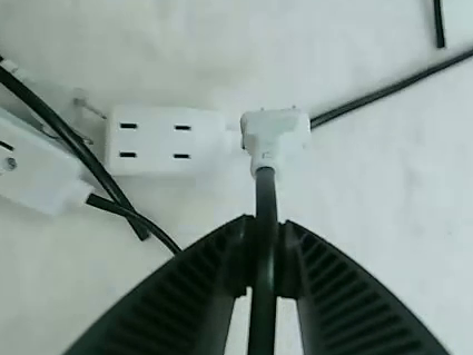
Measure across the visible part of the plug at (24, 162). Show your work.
Real span ≈ 2.9 cm
Edge pixels: (5, 196), (41, 133)
Span in the image = √((41 − 5)² + (196 − 133)²) = 73 px
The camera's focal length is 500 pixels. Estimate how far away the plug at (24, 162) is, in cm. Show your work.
Distance = focal length × real span / span in the image = 500 × 2.9 / 73 = 19.9 cm
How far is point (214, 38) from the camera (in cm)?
22.5
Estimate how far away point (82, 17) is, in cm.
21.8
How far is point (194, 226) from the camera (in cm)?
22.8
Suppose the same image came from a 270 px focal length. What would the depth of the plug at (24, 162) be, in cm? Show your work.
Distance = focal length × real span / span in the image = 270 × 2.9 / 73 = 10.7 cm
